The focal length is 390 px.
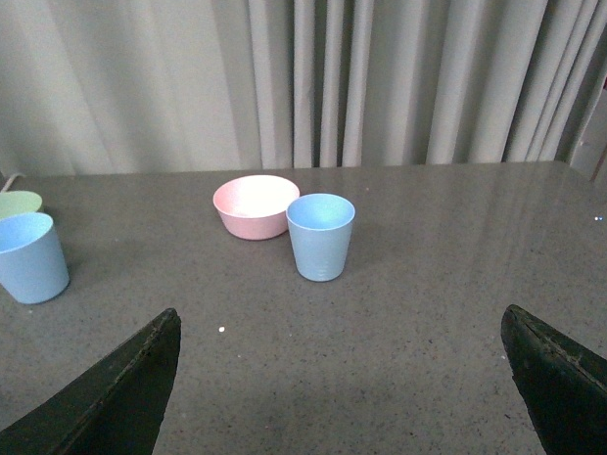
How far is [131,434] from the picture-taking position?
7.6cm

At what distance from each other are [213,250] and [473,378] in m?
0.33

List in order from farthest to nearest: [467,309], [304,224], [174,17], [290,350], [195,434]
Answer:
1. [174,17]
2. [304,224]
3. [467,309]
4. [290,350]
5. [195,434]

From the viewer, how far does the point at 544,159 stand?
721 mm

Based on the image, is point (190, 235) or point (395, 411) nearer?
point (395, 411)

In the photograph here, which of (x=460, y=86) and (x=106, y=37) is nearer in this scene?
(x=106, y=37)

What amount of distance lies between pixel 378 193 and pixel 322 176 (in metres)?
0.11

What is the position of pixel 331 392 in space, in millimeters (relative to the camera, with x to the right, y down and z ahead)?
(24, 143, 335)

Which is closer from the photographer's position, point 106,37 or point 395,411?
point 395,411

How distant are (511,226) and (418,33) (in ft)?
1.07

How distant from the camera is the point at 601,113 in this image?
2.120 feet

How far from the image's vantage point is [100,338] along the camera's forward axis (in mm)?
392

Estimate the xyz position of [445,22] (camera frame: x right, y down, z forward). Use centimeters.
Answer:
(22.5, -32.5, 61.2)

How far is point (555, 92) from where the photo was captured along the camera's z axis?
0.64m

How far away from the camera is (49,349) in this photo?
380 millimetres

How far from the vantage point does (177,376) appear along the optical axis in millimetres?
353

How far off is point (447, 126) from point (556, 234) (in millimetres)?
263

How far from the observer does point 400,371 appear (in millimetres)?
352

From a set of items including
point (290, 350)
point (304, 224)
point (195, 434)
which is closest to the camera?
point (195, 434)

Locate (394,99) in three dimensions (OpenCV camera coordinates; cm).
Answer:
(15.6, -22.1, 66.9)

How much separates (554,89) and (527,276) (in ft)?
1.20

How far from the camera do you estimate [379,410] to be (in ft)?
1.05

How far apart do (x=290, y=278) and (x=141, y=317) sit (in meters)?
0.17
